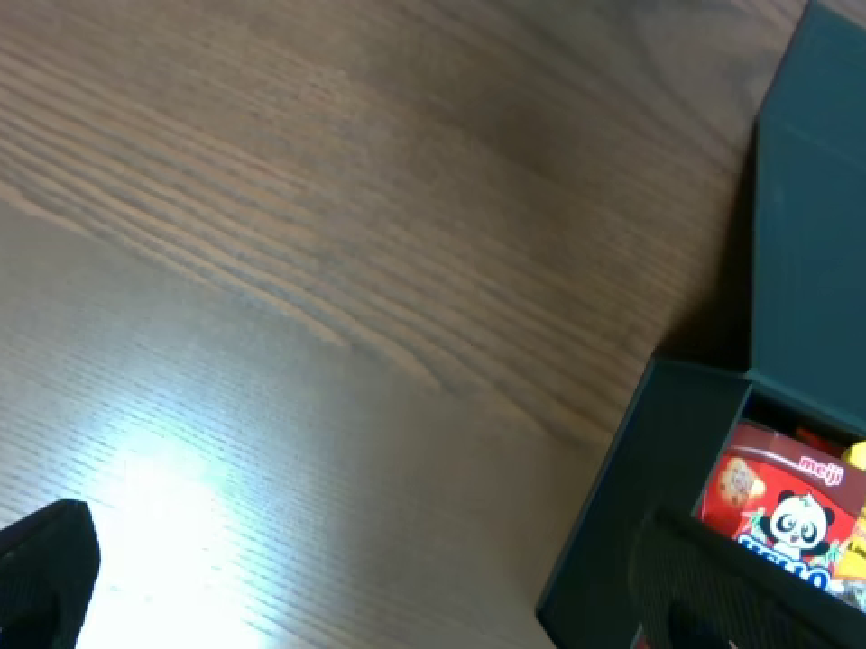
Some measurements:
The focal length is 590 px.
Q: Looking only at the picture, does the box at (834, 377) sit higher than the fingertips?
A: yes
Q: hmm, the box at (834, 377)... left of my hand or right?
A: right
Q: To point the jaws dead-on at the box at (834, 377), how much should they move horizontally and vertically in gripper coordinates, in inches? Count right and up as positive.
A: [9.6, -3.3]
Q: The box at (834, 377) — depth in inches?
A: 11.8
